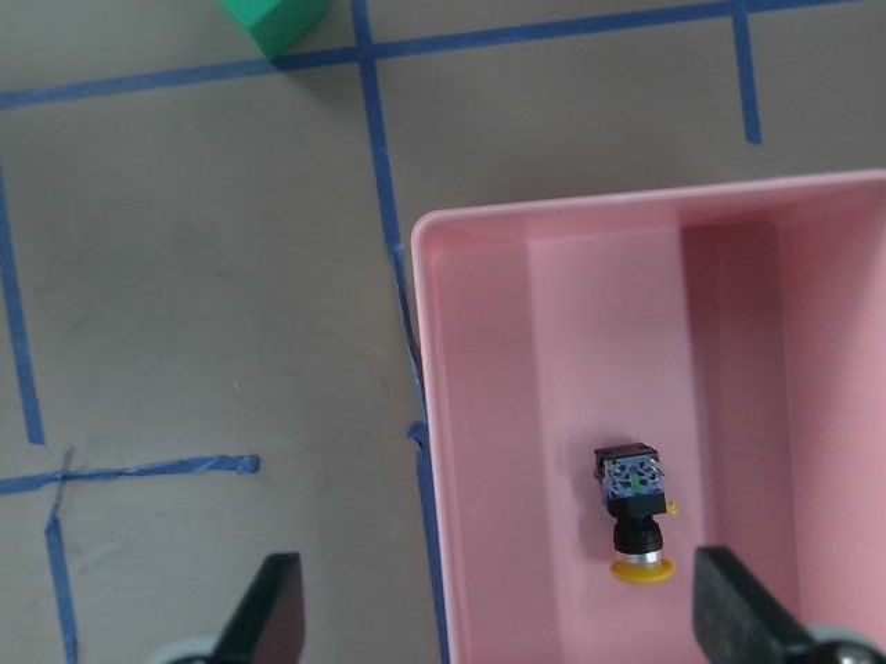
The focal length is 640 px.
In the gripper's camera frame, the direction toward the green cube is up.
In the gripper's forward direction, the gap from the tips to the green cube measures 22.1 cm.
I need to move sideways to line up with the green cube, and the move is 11.0 cm left.
